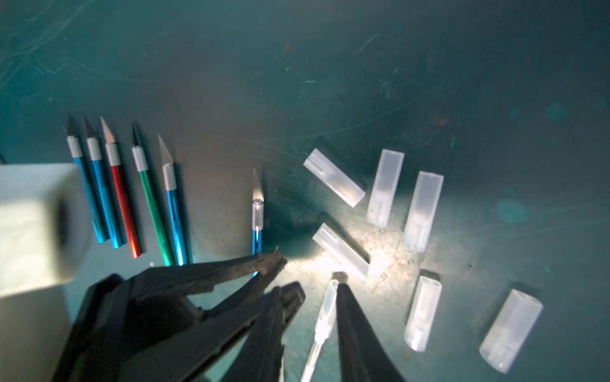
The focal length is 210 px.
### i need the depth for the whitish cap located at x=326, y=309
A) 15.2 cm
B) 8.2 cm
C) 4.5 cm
A

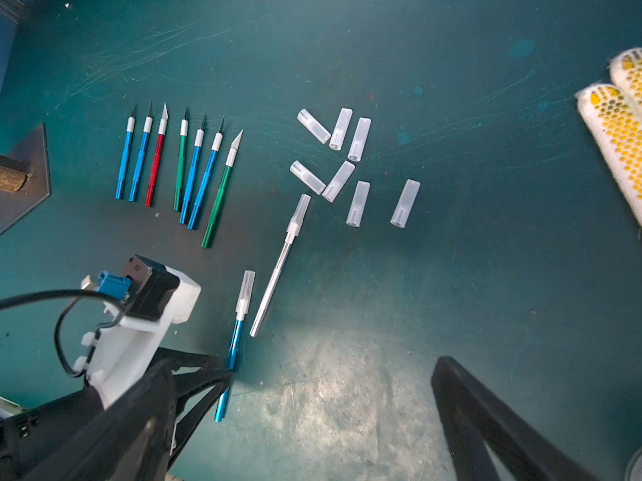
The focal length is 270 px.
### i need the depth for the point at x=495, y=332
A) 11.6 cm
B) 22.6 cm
B

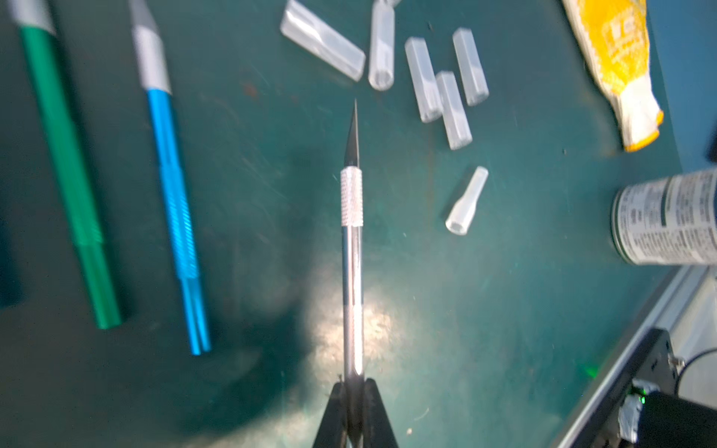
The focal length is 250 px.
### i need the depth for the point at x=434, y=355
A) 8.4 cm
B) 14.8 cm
B

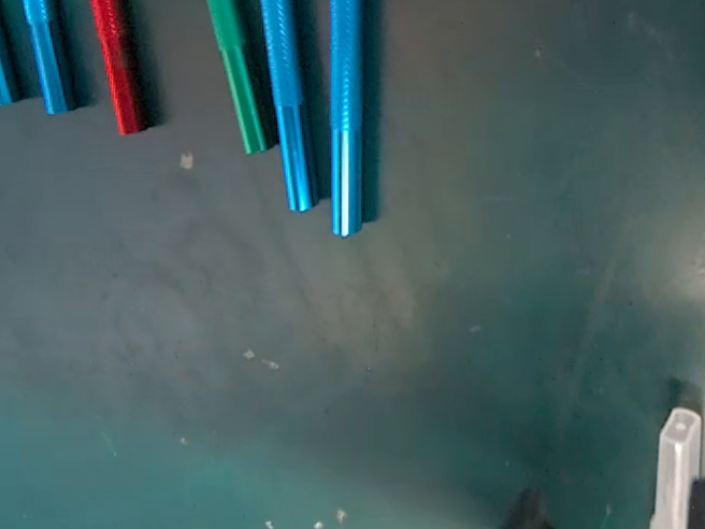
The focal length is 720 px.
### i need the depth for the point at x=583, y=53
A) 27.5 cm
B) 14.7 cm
B

